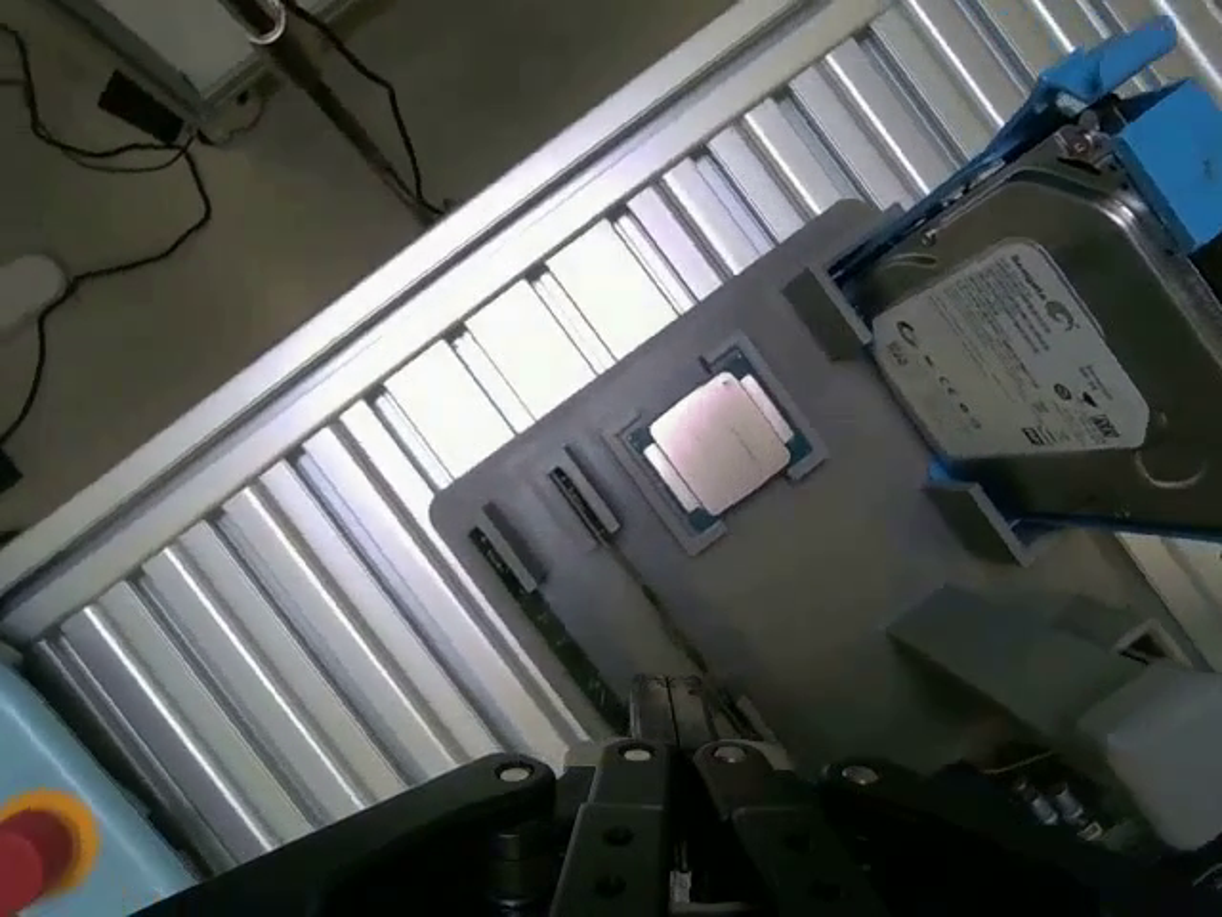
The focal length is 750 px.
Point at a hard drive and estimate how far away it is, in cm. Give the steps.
Pixel: (1051, 335)
Endpoints: (968, 191), (1203, 530)
Size in pixels = √((1203 - 968)² + (530 - 191)²) = 412 px
Physical size ≈ 10.0 cm
Depth = focal length · physical size / size in pixels = 750 · 10.0 / 412 = 18.2 cm
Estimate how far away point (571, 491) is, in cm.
26.5
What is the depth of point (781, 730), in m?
0.29
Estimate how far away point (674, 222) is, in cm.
29.6
